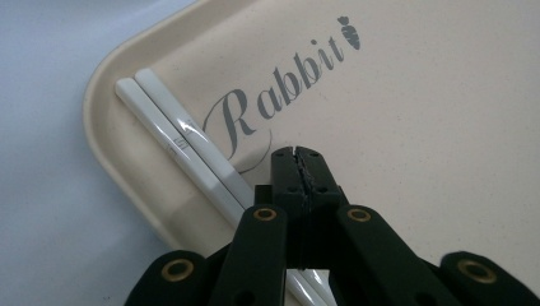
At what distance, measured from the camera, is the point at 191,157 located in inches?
4.49

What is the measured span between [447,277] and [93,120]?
11.9 centimetres

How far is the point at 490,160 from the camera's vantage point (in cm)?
14.0

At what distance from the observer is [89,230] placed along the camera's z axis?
10.2 centimetres

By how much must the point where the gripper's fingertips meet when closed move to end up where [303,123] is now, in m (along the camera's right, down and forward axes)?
(0.006, -0.021, 0.014)

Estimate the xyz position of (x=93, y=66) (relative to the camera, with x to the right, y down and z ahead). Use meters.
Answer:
(-0.078, -0.038, 0.121)

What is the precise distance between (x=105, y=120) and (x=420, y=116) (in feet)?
0.474

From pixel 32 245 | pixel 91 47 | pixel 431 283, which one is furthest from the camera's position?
pixel 91 47

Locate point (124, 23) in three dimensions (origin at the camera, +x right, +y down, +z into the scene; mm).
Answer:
(-69, -61, 129)

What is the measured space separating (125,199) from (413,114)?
138 millimetres

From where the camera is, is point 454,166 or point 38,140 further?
point 454,166

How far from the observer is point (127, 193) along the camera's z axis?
99 mm

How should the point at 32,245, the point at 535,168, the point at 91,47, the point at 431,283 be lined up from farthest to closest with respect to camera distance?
1. the point at 535,168
2. the point at 91,47
3. the point at 32,245
4. the point at 431,283

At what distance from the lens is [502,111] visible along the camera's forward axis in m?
0.150

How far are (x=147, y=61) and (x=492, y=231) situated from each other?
17.5cm

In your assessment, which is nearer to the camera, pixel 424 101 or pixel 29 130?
pixel 29 130

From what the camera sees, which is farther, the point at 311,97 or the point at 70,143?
the point at 311,97

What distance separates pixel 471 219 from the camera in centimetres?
12.9

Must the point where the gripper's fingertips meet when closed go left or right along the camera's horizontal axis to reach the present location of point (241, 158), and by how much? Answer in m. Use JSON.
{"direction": "left", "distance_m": 0.022}

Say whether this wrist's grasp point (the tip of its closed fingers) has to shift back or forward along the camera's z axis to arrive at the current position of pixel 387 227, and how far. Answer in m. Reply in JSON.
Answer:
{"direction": "back", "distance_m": 0.048}

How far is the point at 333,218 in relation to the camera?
0.074 metres

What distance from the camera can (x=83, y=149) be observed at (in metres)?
0.110

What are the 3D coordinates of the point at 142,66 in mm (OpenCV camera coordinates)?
(-55, -37, 117)

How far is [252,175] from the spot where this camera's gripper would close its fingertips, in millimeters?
17

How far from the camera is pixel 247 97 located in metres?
0.126

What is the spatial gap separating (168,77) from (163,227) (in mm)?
65
